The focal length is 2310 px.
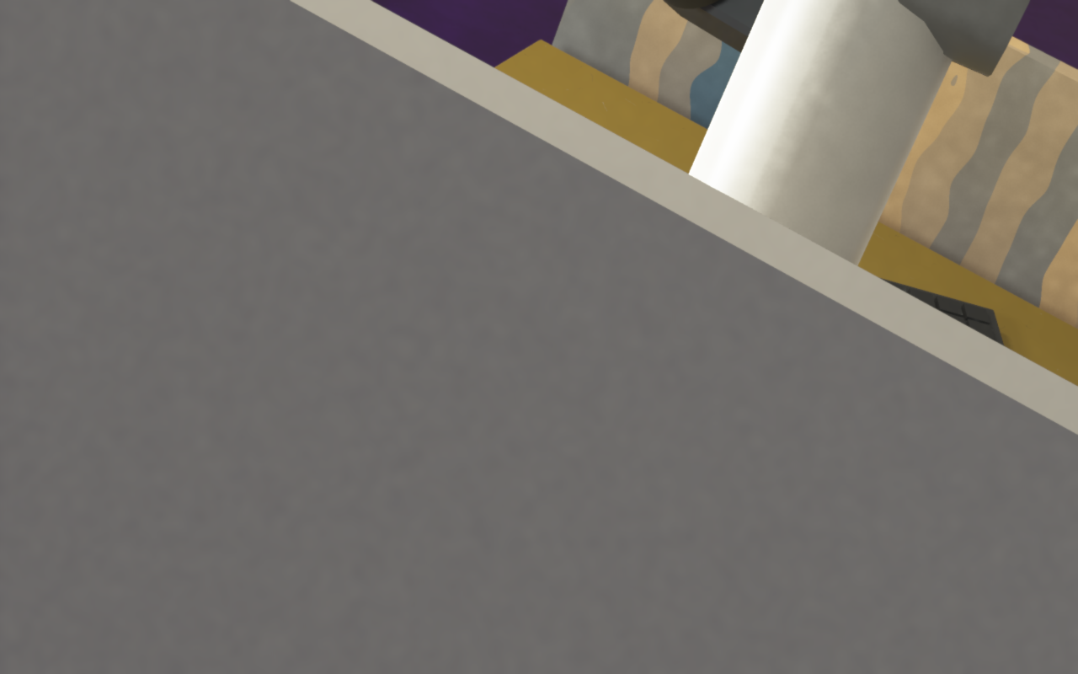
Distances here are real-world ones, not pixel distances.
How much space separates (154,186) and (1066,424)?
24.0cm

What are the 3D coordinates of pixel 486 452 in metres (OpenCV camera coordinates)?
(-0.013, 0.029, 0.581)

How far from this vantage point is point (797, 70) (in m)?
0.70

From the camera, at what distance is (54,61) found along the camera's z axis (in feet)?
1.96

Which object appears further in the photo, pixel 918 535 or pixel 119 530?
pixel 119 530

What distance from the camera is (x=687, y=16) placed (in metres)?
1.01

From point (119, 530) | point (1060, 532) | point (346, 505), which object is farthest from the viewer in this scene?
point (119, 530)

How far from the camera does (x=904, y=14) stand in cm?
68.9

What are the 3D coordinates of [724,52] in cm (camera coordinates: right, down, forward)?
(13.4, -20.5, 167.0)

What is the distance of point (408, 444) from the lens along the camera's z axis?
592mm

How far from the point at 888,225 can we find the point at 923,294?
6.96 inches

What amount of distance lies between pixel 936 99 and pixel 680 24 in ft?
0.65

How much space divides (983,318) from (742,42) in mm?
587

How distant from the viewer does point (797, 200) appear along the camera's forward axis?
703 mm

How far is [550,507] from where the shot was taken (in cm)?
57.9

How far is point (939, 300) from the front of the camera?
1495 mm

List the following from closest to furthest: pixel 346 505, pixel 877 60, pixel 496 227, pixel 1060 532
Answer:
pixel 1060 532 → pixel 496 227 → pixel 346 505 → pixel 877 60

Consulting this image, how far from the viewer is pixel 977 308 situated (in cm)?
150.2

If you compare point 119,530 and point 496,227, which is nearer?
point 496,227

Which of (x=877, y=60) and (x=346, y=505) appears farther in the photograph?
(x=877, y=60)

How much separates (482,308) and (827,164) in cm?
17.5

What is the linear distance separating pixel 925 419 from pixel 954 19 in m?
0.20

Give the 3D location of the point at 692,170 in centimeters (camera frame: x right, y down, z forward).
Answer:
(4.9, -5.3, 73.3)
